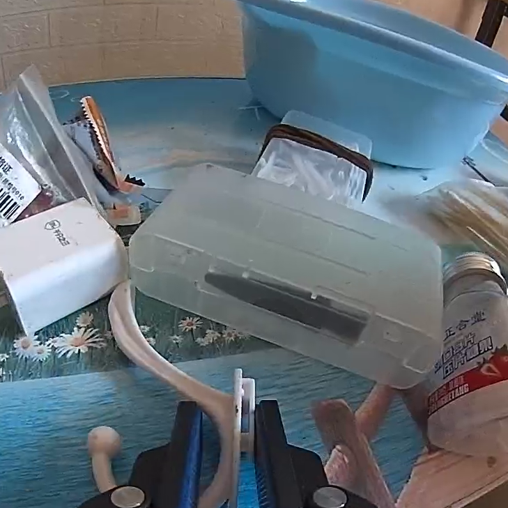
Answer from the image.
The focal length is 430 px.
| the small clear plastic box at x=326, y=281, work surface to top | 0.031 m |
